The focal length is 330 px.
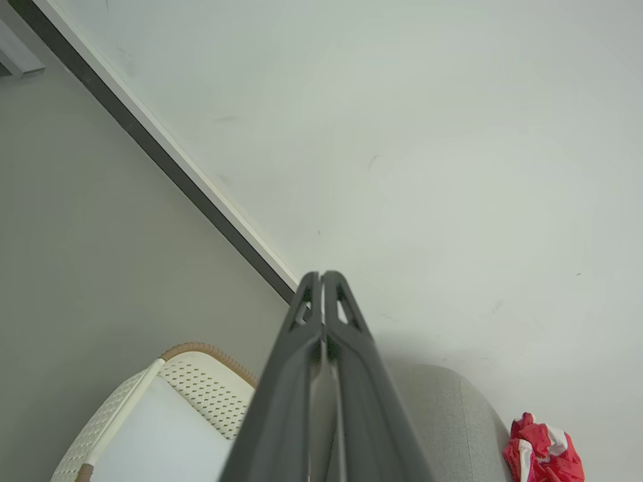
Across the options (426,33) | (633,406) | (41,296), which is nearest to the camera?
(41,296)

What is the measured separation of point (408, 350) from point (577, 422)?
21.29 inches

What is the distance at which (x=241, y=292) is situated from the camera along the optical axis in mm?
722

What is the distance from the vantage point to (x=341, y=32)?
0.492m

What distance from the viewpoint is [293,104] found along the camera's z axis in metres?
0.562

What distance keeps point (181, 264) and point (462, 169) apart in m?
0.541

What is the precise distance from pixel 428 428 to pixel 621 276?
474 millimetres

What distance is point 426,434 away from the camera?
1.890ft

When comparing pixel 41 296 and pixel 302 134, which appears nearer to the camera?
pixel 41 296

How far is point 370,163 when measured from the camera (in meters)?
0.595

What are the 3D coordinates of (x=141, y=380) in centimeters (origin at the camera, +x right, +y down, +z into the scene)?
(-18.7, 14.5, 32.6)

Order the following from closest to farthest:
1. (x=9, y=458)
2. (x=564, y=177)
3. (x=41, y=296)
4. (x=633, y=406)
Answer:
(x=9, y=458) → (x=41, y=296) → (x=564, y=177) → (x=633, y=406)

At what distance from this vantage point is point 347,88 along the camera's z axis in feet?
1.750

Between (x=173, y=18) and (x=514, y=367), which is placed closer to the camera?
(x=173, y=18)

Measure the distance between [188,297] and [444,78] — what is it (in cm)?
56.9

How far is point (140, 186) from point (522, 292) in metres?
0.800

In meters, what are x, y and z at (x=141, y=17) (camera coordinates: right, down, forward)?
(-0.294, -0.367, 0.528)

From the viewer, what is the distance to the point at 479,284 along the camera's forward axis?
0.693 metres

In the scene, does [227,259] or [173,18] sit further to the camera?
[227,259]

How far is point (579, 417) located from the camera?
0.869 m

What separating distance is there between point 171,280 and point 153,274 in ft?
0.117

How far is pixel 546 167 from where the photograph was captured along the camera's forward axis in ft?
1.777

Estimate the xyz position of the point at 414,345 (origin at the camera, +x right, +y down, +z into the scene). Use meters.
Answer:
(0.241, 0.271, 0.836)
